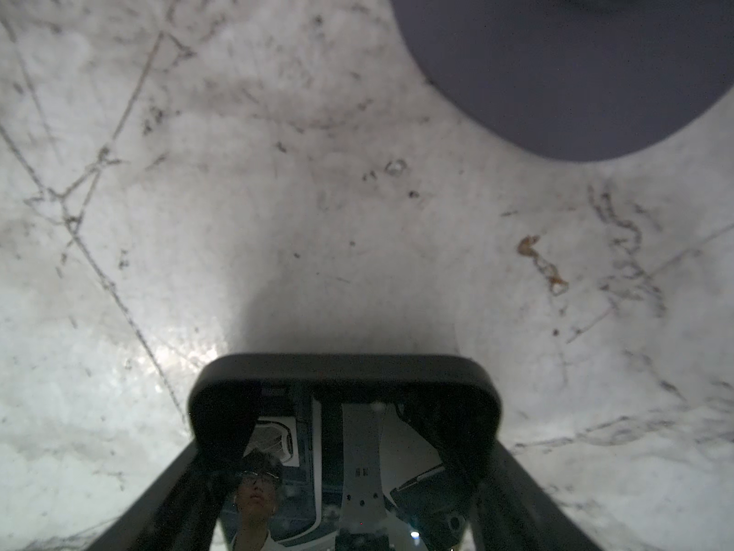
(1) Tell me the distance from the viewpoint to the spot at pixel <197, 164>. Use centimetres. Round it.
Solution: 6 cm
(2) What's the distance to the spot at pixel <336, 295> from the camera position? Use centimetres. Round it.
Solution: 8 cm
(3) Tell me how far into the scene the spot at pixel <527, 66> sits, measured from the camera. Use centimetres. Round it.
Solution: 6 cm
(4) Which one is more distant from the lens: the spot at pixel <474, 126> or the spot at pixel <684, 467>?
Solution: the spot at pixel <684, 467>
(5) Now find how far the spot at pixel <474, 126> is from the spot at pixel <336, 295>. Use centimetres. Round it.
Solution: 5 cm
(6) Report the point-to-point distance between the spot at pixel <684, 467> and the spot at pixel <463, 157>. Use centimetres. Round it.
Solution: 12 cm
